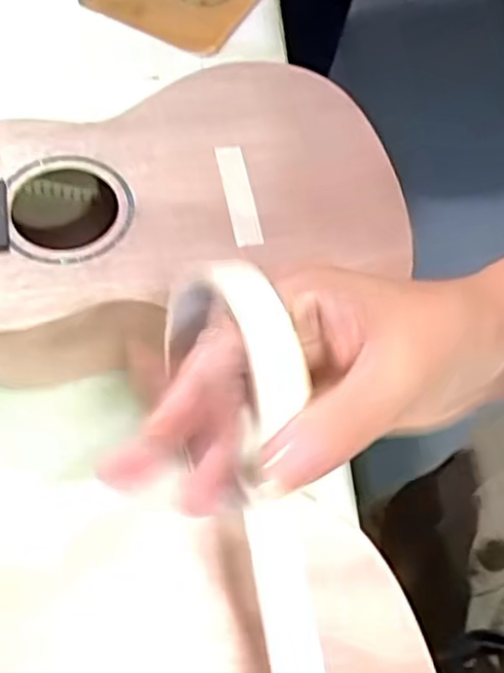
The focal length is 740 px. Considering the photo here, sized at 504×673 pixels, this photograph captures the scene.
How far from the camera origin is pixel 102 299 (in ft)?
1.234

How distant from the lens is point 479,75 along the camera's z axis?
5.802ft

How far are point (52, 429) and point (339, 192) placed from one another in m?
0.209

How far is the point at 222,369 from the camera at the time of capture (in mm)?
224

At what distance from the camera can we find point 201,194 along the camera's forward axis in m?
0.423

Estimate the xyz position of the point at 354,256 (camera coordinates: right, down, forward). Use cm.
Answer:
(5.4, -4.3, 41.1)

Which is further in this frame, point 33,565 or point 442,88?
point 442,88

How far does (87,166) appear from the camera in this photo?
0.426 m

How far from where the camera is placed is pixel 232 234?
1.348 ft

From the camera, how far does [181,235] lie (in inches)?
15.89

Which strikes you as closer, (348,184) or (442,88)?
(348,184)

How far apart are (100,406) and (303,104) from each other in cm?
22.0

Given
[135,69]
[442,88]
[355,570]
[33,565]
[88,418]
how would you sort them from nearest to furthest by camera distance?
[355,570], [33,565], [88,418], [135,69], [442,88]

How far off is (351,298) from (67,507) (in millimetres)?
221

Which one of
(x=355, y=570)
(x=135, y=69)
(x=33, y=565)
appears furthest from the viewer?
(x=135, y=69)

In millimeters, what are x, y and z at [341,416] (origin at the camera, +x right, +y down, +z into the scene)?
(26, 24, 224)

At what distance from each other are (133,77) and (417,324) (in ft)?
1.329

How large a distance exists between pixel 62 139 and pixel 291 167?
0.133 m

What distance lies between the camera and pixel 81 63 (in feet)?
1.876

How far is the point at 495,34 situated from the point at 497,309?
66.68 inches

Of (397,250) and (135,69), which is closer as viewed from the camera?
(397,250)

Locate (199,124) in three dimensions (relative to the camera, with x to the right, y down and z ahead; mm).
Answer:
(-32, -125, 443)

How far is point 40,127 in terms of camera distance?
429mm
